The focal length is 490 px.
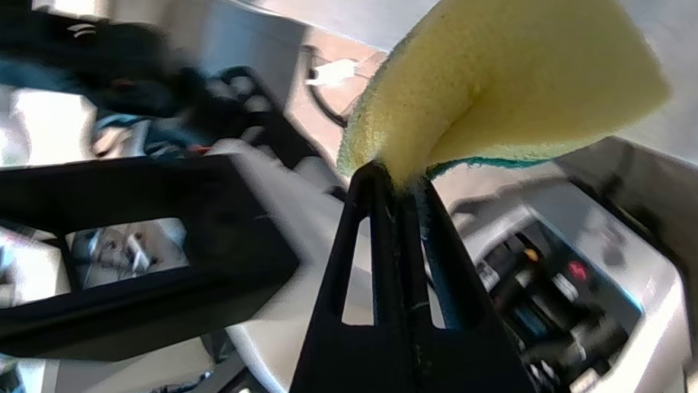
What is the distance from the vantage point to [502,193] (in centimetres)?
109.3

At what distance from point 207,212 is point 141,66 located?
304 mm

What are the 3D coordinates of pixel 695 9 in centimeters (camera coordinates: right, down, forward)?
(20.9, -11.3, 29.6)

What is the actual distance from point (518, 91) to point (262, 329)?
0.180 metres

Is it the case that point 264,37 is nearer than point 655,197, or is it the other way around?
point 655,197

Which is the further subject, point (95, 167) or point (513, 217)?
point (513, 217)

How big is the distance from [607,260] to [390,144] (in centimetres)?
93.6

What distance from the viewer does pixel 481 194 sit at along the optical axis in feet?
3.807

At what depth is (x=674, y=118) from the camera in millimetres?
305

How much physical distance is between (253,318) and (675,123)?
0.278m

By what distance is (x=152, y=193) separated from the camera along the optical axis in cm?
26.7

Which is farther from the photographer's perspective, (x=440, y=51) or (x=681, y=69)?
(x=681, y=69)

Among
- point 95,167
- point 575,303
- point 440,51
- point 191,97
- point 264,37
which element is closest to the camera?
point 440,51

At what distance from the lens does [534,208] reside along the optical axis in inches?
39.94

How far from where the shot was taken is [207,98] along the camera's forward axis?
58.2cm

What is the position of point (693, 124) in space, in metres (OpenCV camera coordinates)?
(0.209, -0.044, 0.298)

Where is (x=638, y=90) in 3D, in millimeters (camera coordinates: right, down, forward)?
(76, -28, 130)

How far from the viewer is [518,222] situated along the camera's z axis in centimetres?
104.6

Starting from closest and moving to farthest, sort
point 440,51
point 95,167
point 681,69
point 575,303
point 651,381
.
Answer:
point 440,51 → point 95,167 → point 681,69 → point 651,381 → point 575,303

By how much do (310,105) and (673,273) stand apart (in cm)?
134.7

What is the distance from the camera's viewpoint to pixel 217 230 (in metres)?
0.256

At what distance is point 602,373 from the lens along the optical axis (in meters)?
1.002

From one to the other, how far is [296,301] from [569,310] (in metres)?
0.914
